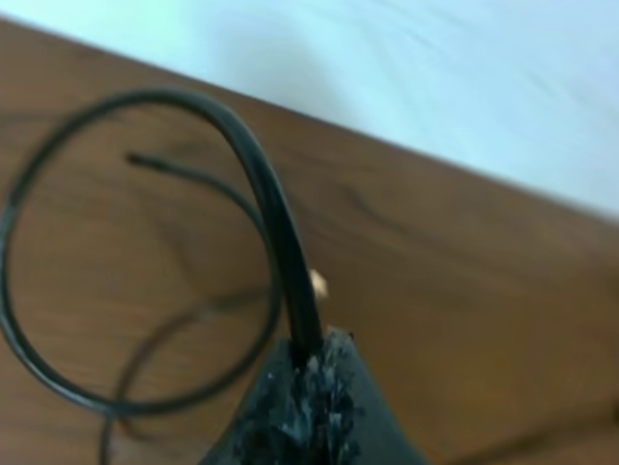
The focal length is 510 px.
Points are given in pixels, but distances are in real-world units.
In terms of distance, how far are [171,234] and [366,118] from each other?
0.211 meters

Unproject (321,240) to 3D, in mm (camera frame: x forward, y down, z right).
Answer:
(439, 6, 10)

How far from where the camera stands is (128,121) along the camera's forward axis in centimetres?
41.6

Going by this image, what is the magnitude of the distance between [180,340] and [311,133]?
9.00 inches

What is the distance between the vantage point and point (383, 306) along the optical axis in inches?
17.16

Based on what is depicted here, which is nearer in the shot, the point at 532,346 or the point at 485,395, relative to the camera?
the point at 485,395

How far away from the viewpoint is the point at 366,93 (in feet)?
1.457

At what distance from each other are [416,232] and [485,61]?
0.534 ft

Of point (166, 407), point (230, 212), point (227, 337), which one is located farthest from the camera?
point (230, 212)

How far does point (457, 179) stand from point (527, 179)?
77 millimetres

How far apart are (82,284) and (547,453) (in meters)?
0.399

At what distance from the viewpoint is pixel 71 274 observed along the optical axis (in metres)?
0.353

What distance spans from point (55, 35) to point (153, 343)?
0.271 m

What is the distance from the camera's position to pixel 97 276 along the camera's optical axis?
1.177 ft

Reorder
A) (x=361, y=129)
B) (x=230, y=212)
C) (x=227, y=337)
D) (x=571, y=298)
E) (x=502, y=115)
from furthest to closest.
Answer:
(x=571, y=298)
(x=361, y=129)
(x=502, y=115)
(x=230, y=212)
(x=227, y=337)

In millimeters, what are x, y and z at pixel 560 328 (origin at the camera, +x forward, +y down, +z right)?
(499, 92, 244)

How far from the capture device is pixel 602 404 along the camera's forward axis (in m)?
0.481

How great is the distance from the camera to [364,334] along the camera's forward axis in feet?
1.371

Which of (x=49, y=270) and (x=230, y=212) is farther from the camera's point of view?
(x=230, y=212)

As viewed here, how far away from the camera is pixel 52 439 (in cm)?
31.1

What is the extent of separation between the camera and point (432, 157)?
52.0 centimetres

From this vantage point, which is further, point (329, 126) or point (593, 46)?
point (329, 126)

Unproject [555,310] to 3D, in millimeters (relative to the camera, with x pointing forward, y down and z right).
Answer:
(506, 77, 243)
